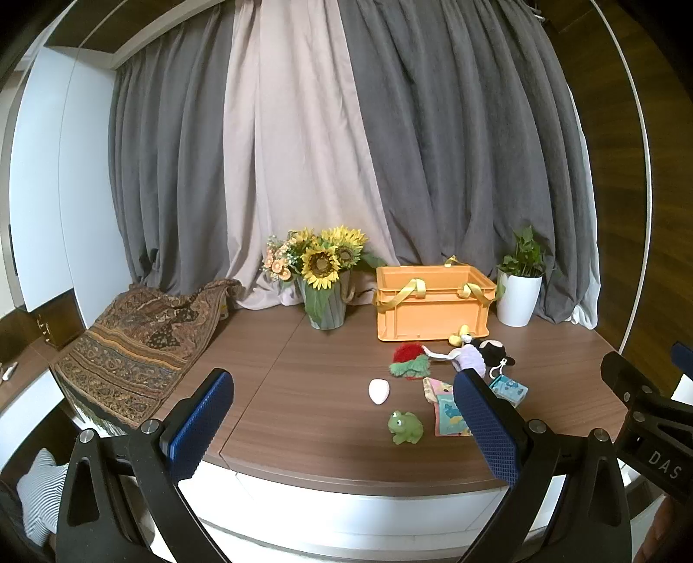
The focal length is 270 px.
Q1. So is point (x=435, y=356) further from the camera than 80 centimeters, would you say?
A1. nope

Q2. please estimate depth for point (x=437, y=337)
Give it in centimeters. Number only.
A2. 61.3

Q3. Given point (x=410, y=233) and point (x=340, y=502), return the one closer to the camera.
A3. point (x=340, y=502)

